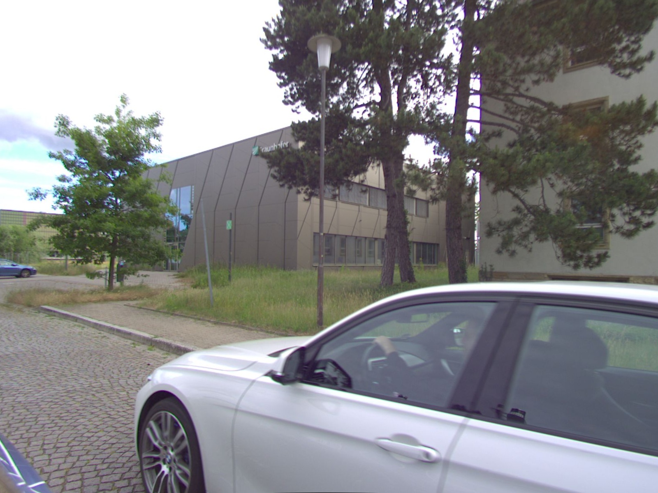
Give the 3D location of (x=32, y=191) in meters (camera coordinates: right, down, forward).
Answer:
(-10.27, -1.86, 14.20)

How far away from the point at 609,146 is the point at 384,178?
731 centimetres

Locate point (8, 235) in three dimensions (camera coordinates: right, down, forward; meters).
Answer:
(-52.92, -1.75, 67.60)

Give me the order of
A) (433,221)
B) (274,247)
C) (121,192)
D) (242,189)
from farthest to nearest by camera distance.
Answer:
(433,221)
(242,189)
(274,247)
(121,192)

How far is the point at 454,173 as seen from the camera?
29.2ft

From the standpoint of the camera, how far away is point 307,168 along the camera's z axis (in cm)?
1270

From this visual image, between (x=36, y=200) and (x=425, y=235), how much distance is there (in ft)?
105

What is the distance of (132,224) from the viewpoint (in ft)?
56.5

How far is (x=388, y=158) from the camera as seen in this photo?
10.5 metres

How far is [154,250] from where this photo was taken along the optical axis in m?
15.9

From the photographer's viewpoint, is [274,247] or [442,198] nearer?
[442,198]

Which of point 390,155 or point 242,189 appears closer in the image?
point 390,155

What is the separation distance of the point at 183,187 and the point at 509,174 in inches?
1247

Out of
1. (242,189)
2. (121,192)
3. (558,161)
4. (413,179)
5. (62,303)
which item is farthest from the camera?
(242,189)

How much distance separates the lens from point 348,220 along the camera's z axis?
99.8 feet

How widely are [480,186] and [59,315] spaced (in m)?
11.2

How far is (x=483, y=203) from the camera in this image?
1860 centimetres

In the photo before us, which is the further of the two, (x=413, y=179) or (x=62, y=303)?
(x=62, y=303)

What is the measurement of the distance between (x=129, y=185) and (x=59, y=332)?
8.09 metres

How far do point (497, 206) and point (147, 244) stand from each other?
1503 centimetres

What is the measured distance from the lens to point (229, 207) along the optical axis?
102 ft

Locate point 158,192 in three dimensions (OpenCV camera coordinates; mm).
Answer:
(-7310, -2253, 17551)

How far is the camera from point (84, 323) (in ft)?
32.0
